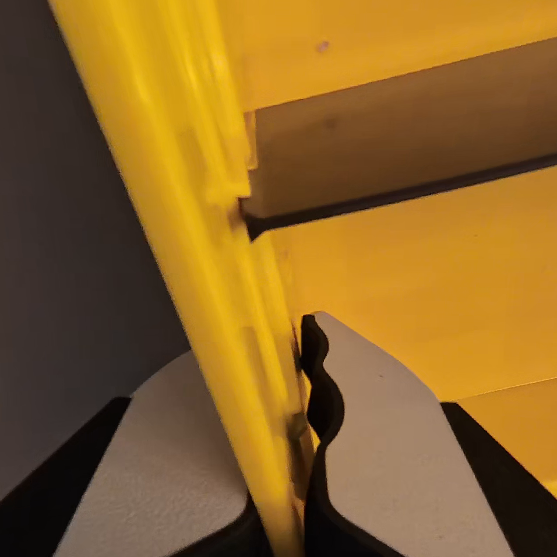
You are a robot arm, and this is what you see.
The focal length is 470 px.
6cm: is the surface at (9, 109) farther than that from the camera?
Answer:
yes
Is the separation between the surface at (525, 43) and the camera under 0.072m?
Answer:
no
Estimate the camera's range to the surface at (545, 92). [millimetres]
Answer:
approx. 110mm
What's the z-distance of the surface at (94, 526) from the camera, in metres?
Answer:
approx. 0.065m
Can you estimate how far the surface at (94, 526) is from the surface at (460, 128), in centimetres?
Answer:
approx. 10.2cm
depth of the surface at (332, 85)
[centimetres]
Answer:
approx. 13.7cm
